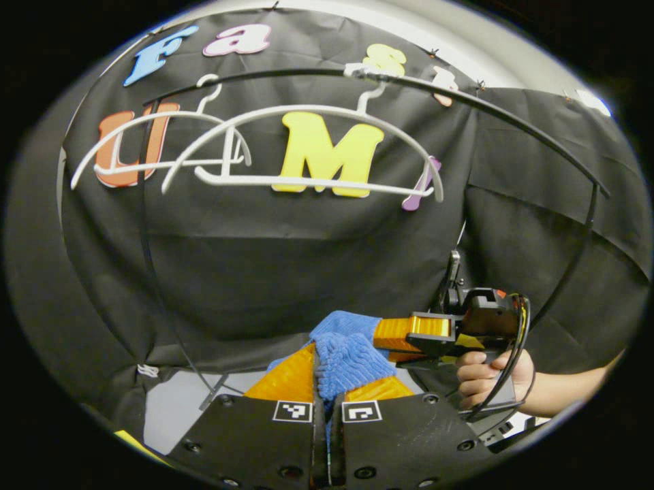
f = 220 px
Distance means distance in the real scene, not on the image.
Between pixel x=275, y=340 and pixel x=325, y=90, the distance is 117 centimetres.
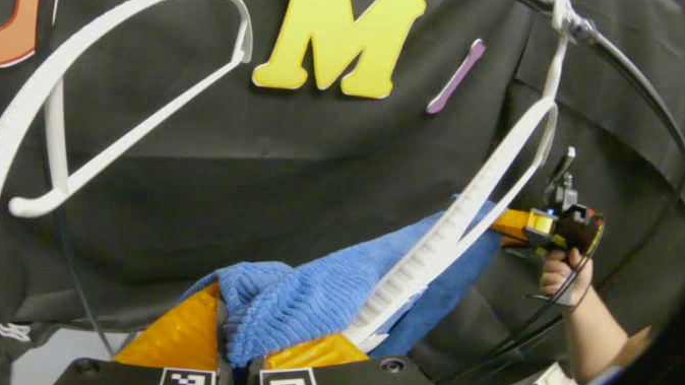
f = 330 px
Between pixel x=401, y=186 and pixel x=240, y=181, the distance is 52 centimetres.
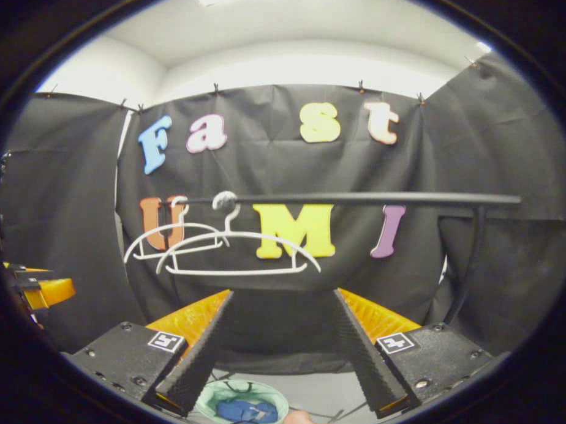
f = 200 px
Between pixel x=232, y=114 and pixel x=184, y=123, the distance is 25 centimetres.
